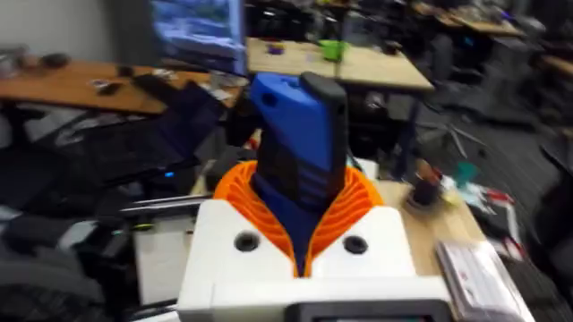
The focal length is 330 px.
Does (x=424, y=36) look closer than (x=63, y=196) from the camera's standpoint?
No

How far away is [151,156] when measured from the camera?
100.0 cm

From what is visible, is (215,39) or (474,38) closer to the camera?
(215,39)

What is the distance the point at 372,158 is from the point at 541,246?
1384mm

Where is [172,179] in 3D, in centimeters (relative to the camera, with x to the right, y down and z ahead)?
(-35.8, 7.0, 99.5)

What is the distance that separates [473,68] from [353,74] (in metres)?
2.654

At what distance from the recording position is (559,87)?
3.599m

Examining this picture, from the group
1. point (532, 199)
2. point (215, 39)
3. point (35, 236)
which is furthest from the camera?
point (532, 199)

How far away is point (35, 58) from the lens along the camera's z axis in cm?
189.3

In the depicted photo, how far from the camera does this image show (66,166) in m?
1.563

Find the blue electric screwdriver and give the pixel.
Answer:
(300, 125)

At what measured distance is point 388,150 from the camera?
8.437 feet

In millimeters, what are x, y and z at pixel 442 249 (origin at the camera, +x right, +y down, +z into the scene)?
(359, 220, 773)

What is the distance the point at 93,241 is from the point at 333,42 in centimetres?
247.6

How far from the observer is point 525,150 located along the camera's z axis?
3.228m

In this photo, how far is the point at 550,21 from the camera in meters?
3.919

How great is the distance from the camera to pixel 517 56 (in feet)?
12.071

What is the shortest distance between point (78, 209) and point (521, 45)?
14.878 feet
